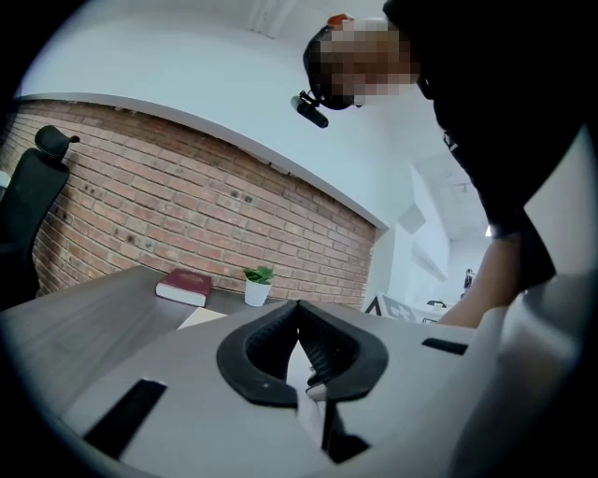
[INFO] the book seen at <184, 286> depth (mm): 358
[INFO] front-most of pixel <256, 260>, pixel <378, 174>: pixel <256, 260>
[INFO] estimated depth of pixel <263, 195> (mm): 714
